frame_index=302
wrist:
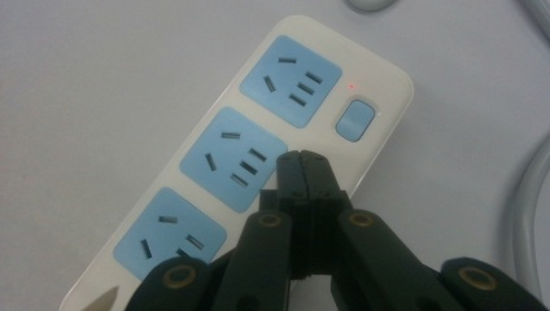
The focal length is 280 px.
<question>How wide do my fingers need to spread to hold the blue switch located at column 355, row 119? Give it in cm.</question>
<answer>Just about 1.1 centimetres.</answer>
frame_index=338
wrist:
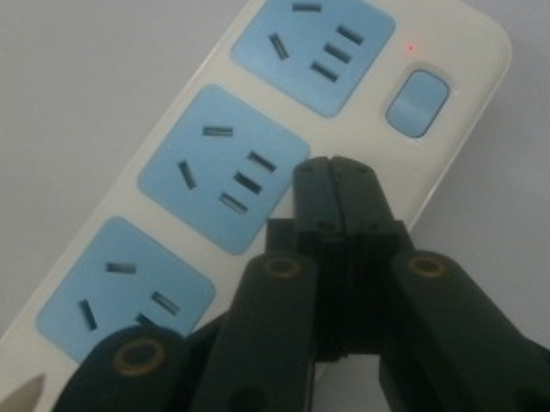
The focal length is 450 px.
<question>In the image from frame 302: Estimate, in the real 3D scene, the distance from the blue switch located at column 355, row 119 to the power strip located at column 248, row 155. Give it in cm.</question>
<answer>Approximately 4.7 centimetres.</answer>
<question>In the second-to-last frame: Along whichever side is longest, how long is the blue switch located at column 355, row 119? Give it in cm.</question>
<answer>around 1.7 centimetres</answer>
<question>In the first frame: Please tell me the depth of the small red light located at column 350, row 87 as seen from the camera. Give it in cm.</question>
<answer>It's roughly 12.0 centimetres from the lens.</answer>
